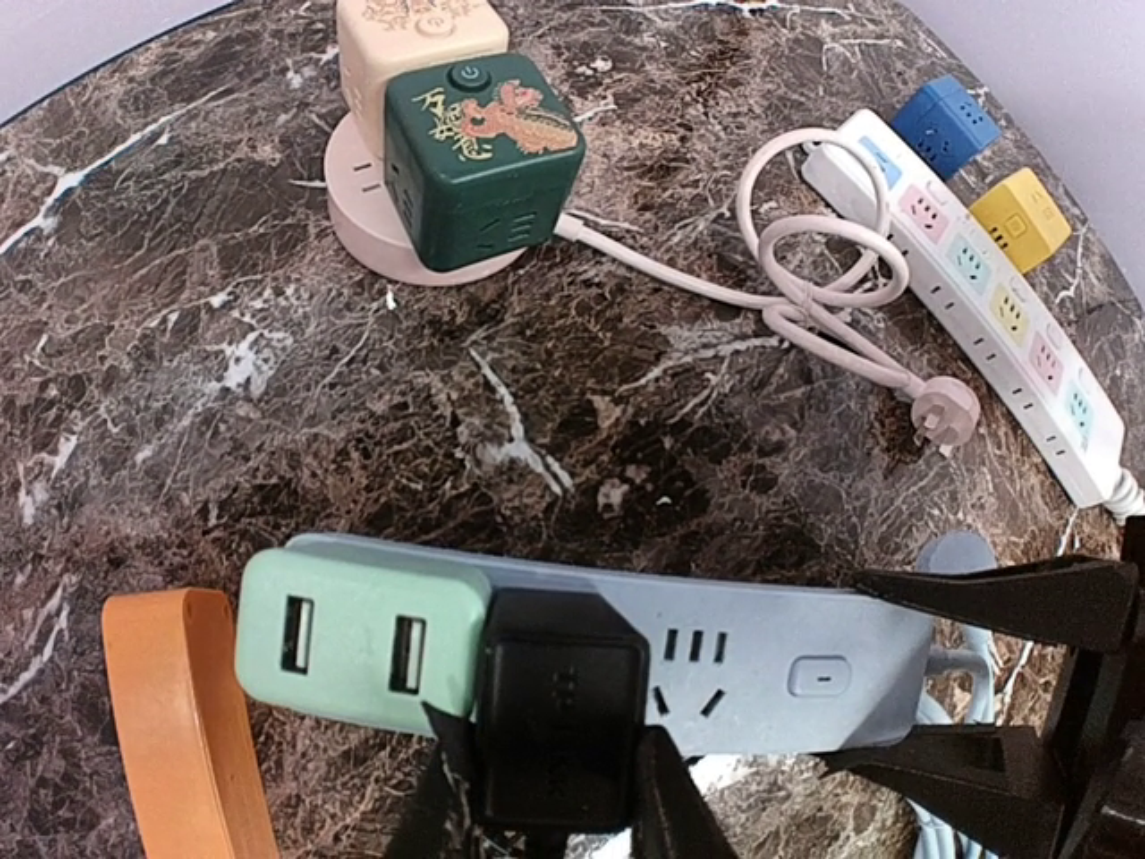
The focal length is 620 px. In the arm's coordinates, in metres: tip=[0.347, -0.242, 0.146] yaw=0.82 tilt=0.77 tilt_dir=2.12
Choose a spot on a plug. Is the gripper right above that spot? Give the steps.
Plug: at (949, 410)
Spot straight below the gripper: (571, 758)
Offset right in the image ≈ 0.226 m
Offset up in the image ≈ 0.114 m
Image right, in the arm's axes = (cos(yaw), sin(yaw)) = (cos(0.82), sin(0.82)) = (0.682, 0.731)
Image up, in the arm's axes = (-sin(yaw), cos(yaw)) = (-0.731, 0.682)
Move = offset right × image right + offset up × image up = 0.226 × (0.682, 0.731) + 0.114 × (-0.731, 0.682) = (0.071, 0.243) m
Goal = tip + move = (0.347, -0.242) + (0.071, 0.243) = (0.418, 0.001) m
Distance to move = √(0.071² + 0.243²) = 0.253 m
Lined up (within 0.02 m)? 0.253 ≥ 0.02, so no
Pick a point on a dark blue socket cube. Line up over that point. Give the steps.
Dark blue socket cube: at (943, 124)
Spot straight below the gripper: (571, 758)
Offset right in the image ≈ 0.285 m
Offset up in the image ≈ 0.314 m
Image right, in the arm's axes = (cos(yaw), sin(yaw)) = (cos(0.82), sin(0.82)) = (0.682, 0.731)
Image up, in the arm's axes = (-sin(yaw), cos(yaw)) = (-0.731, 0.682)
Move = offset right × image right + offset up × image up = 0.285 × (0.682, 0.731) + 0.314 × (-0.731, 0.682) = (-0.035, 0.422) m
Goal = tip + move = (0.347, -0.242) + (-0.035, 0.422) = (0.312, 0.180) m
Distance to move = √((-0.035)² + 0.422²) = 0.423 m
Lined up before the move (within 0.02 m)? 0.423 ≥ 0.02, so no
